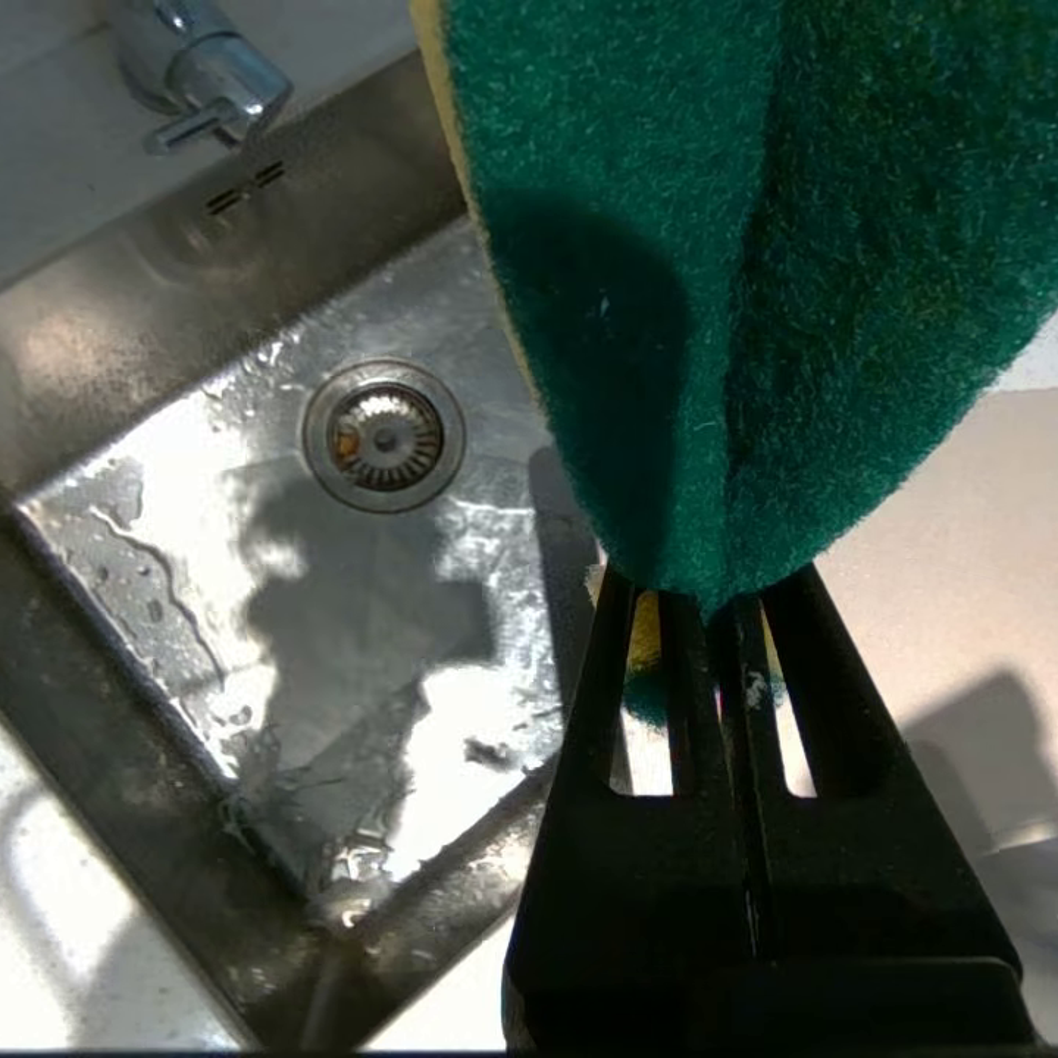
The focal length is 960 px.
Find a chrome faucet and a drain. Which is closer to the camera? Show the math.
Chrome faucet: at (194, 68), depth ≈ 43.0 cm
Drain: at (384, 428), depth ≈ 73.0 cm
Depths: 43.0 < 73.0
Closer to the camera: chrome faucet
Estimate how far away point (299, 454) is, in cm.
71.4
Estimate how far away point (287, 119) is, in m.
0.52
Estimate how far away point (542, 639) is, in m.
0.72
